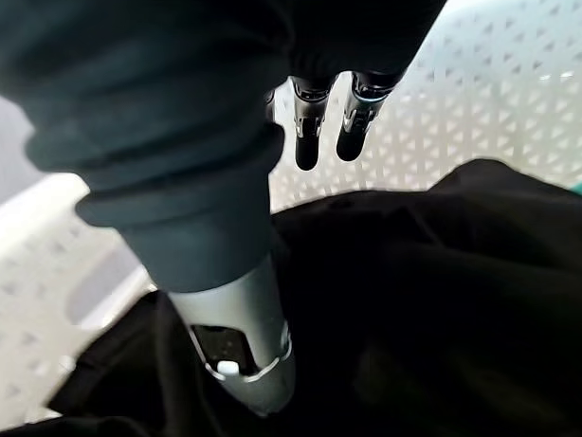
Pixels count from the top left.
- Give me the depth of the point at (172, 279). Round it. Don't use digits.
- seven centimetres
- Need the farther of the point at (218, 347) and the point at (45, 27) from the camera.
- the point at (218, 347)
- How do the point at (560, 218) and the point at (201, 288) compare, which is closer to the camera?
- the point at (201, 288)
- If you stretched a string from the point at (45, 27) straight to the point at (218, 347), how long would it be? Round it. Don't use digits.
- seven centimetres
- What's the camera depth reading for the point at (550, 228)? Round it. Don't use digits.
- twelve centimetres
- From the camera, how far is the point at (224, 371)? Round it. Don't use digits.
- eight centimetres
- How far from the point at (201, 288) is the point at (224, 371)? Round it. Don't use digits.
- three centimetres
